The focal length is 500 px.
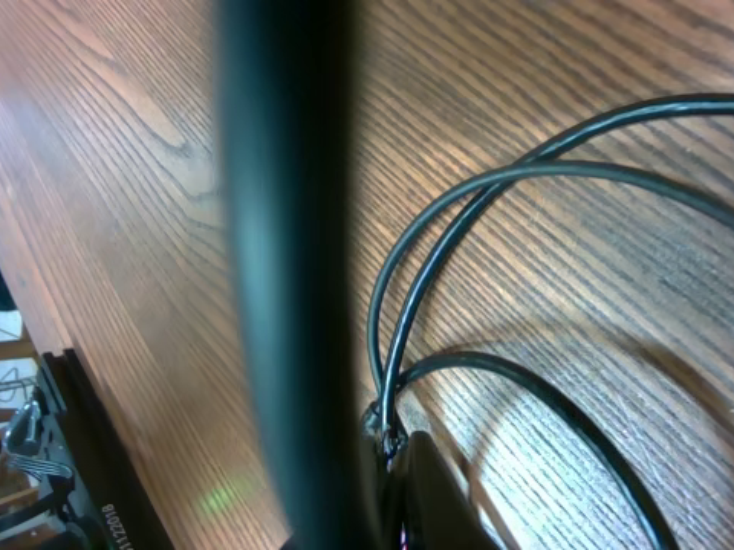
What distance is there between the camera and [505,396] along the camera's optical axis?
147 mm

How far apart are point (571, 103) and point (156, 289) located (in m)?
0.241

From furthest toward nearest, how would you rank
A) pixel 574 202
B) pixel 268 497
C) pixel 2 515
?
pixel 2 515 → pixel 268 497 → pixel 574 202

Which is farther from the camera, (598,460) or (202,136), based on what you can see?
(202,136)

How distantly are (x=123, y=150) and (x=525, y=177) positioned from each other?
0.254 m

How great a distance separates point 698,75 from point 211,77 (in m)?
0.201

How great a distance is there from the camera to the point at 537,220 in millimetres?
136

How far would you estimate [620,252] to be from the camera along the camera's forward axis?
122mm

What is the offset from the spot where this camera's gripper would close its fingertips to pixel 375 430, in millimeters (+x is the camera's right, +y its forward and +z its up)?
(-4, 86, -22)

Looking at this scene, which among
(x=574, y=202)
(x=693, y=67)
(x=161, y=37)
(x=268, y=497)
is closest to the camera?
(x=693, y=67)

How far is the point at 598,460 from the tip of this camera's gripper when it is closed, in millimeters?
68

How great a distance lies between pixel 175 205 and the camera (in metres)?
0.266

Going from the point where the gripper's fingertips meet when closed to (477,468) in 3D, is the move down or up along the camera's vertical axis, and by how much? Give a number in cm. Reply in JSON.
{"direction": "down", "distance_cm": 2.7}

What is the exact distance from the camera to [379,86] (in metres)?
0.170

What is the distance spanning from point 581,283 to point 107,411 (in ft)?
1.080

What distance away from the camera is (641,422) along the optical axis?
12.2 cm

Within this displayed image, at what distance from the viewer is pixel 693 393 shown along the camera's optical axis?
113 millimetres

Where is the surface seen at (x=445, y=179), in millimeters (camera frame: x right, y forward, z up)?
(25, 155, 30)

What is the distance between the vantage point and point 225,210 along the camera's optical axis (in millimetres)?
236

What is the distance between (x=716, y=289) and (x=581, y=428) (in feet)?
0.165

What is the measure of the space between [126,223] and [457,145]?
23.1cm

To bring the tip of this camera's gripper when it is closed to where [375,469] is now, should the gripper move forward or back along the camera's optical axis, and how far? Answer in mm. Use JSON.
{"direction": "back", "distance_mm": 21}

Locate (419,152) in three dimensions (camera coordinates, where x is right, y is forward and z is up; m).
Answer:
(0.017, 0.161, 0.040)

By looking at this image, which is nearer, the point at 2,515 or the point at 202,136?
the point at 202,136

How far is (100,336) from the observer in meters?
0.344

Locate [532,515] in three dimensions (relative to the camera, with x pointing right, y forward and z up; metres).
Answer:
(0.050, 0.144, -0.072)
